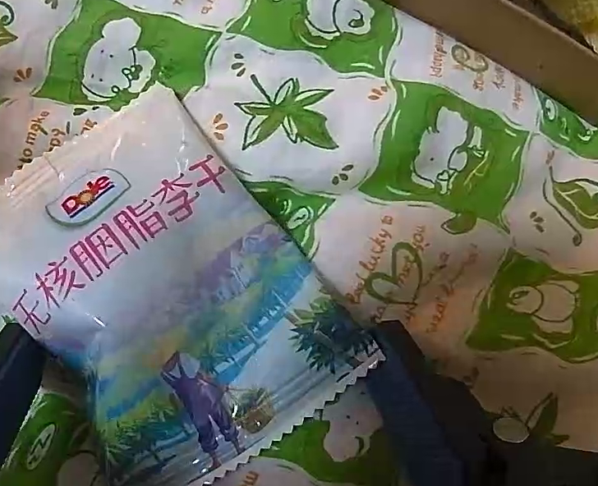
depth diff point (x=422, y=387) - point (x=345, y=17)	-4.8 cm
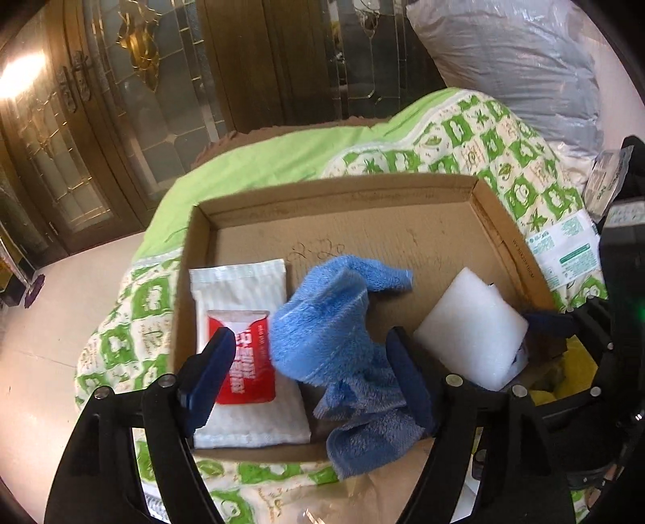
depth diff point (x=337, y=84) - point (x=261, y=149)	43.7 cm
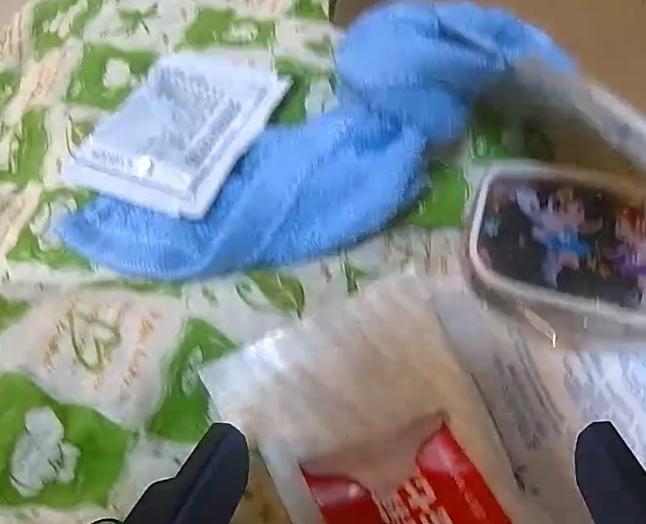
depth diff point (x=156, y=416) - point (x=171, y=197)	-4.0 cm
